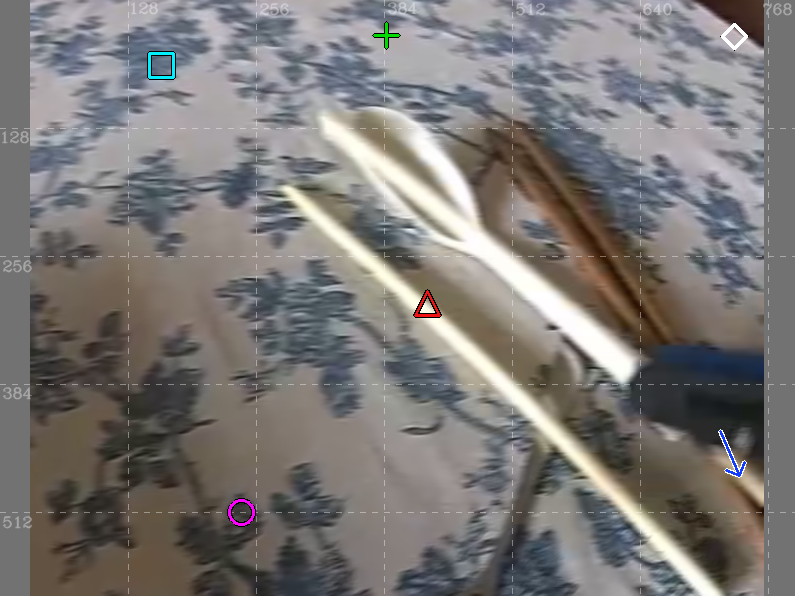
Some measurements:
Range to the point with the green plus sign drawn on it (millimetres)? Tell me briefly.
336 mm or so.
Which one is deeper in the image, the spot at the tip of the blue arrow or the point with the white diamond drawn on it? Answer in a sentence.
The point with the white diamond drawn on it is the more distant one.
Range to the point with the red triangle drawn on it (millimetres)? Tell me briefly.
Estimated at 214 mm.
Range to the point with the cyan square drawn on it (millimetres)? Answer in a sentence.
I'd estimate 309 mm.
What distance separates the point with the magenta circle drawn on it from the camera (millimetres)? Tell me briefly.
About 167 mm from the camera.
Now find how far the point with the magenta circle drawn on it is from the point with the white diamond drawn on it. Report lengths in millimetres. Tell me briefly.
Somewhere around 429 mm.
